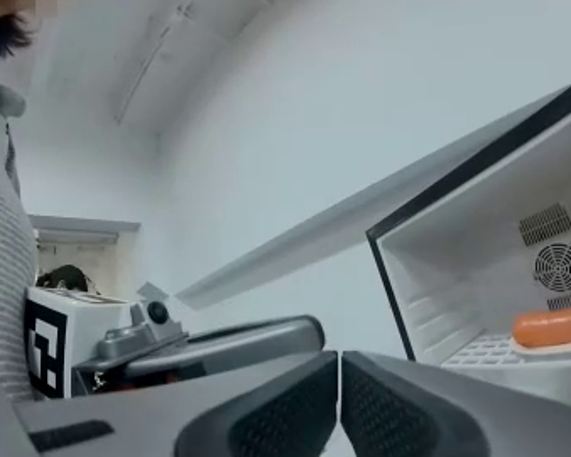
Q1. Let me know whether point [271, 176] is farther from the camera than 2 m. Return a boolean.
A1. False

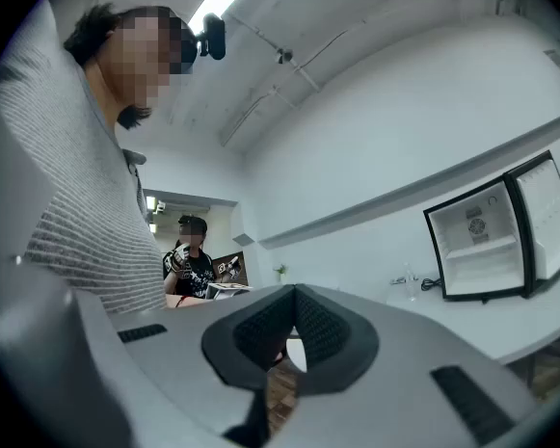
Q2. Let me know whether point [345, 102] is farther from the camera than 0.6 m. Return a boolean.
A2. True

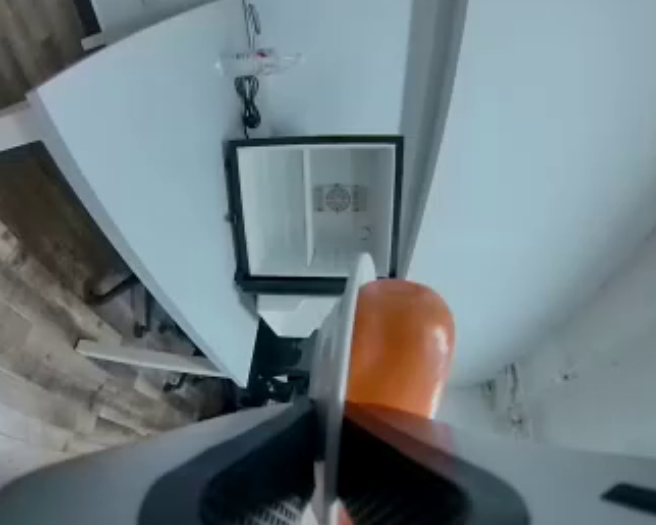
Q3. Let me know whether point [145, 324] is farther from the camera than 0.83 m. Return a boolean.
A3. True

